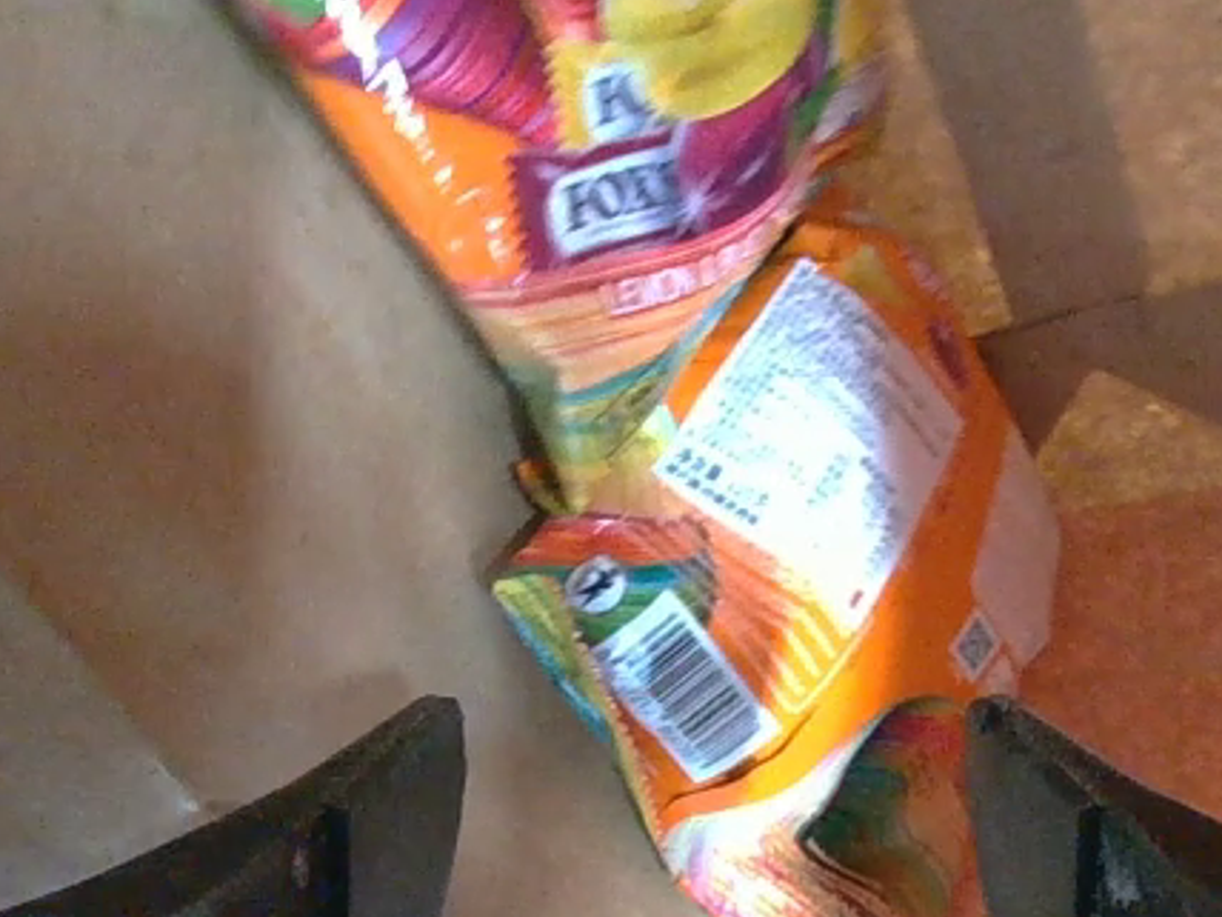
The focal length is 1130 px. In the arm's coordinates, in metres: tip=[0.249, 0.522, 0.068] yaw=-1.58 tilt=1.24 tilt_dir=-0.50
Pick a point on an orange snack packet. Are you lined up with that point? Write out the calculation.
Orange snack packet: pixel (769, 641)
Spot straight below the gripper: (470, 716)
Error right in the image ≈ 0.043 m
Error up in the image ≈ 0.012 m
Image right, in the arm's axes = (cos(yaw), sin(yaw)) = (cos(-1.58), sin(-1.58)) = (-0.009, -1.000)
Image up, in the arm's axes = (-sin(yaw), cos(yaw)) = (1.000, -0.009)
Move = error right × image right + error up × image up = 0.043 × (-0.009, -1.000) + 0.012 × (1.000, -0.009) = (0.012, -0.043) m
New position = tip + move = (0.249, 0.522) + (0.012, -0.043) = (0.261, 0.479) m
Length of the move = √(0.012² + (-0.043)²) = 0.045 m
Lined up (within 0.02 m)? 0.045 ≥ 0.02, so no
